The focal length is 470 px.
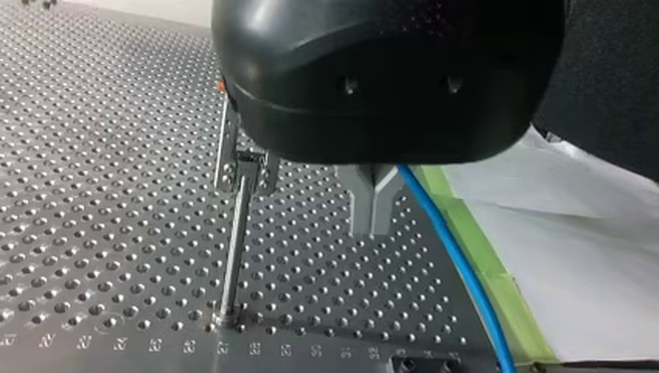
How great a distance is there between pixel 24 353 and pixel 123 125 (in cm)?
28.2

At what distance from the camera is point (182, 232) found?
37.7cm

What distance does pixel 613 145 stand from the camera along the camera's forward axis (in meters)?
0.757

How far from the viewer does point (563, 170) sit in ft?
2.263

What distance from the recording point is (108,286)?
1.044ft

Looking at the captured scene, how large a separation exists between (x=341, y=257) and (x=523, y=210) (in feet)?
0.827

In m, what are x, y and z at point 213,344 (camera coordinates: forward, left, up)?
(0.297, 0.076, -0.090)

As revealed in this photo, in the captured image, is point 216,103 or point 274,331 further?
point 216,103

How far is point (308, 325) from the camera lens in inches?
12.84

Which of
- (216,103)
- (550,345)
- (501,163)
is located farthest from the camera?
(501,163)

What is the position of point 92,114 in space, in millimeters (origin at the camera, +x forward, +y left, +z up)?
(494, 252, 91)

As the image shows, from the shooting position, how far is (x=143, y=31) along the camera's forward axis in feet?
2.400

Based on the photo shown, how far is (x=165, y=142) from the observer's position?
0.481 metres

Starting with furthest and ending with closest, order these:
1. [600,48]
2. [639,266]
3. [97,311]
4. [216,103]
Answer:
[600,48] > [216,103] > [639,266] > [97,311]

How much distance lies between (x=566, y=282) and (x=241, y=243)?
0.317 meters

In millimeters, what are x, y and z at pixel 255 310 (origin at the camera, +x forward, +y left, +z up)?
(327, 55, -75)

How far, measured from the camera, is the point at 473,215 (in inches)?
19.65

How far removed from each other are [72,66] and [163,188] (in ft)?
0.917

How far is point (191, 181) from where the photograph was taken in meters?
0.439

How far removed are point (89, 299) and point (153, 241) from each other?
0.220 ft

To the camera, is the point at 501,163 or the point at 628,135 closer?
the point at 501,163

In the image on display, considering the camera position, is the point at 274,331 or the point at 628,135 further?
the point at 628,135

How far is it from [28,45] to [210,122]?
275 millimetres
